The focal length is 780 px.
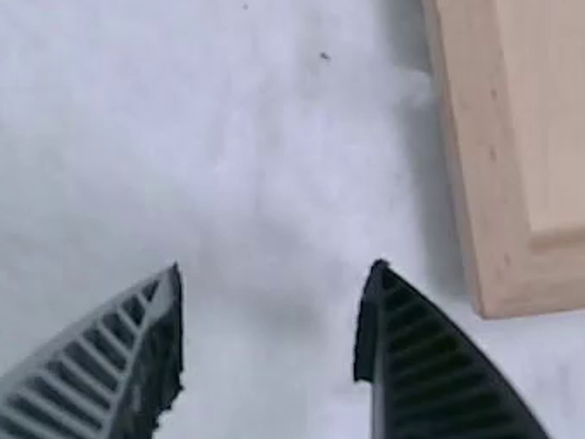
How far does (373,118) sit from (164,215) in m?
0.042

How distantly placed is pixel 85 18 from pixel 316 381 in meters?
0.078

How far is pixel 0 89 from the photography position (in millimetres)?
138

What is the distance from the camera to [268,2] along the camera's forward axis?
13.7cm

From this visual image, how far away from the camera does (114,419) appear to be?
3.68 inches

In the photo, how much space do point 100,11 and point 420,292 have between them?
0.244ft

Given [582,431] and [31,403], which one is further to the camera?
[582,431]

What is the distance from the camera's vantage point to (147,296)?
119mm

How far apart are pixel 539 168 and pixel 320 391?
56mm

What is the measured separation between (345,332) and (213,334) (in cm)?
2.4

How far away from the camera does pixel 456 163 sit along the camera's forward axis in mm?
138

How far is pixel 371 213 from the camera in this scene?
0.142 metres

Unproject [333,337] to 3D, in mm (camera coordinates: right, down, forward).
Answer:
(7, 21, 145)

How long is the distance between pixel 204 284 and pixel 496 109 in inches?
2.34

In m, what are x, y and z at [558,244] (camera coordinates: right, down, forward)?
(0.046, 0.004, 0.141)

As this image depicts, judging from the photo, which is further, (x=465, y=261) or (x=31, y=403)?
(x=465, y=261)

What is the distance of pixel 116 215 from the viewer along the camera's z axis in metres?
0.141

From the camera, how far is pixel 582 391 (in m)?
0.146

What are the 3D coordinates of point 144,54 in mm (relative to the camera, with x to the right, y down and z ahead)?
(-27, -30, 138)

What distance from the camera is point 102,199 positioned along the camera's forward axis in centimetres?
14.1

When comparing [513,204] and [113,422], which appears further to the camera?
[513,204]
